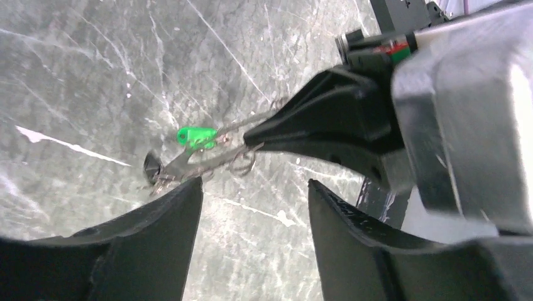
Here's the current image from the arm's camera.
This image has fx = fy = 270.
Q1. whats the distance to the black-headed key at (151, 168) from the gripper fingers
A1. Straight-line range from the fingertips to the black-headed key at (151, 168): 19.0 cm.

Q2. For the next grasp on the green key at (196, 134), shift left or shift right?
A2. To center on the green key at (196, 134), the arm must translate left.

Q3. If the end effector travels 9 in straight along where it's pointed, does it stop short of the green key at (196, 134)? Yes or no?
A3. No.

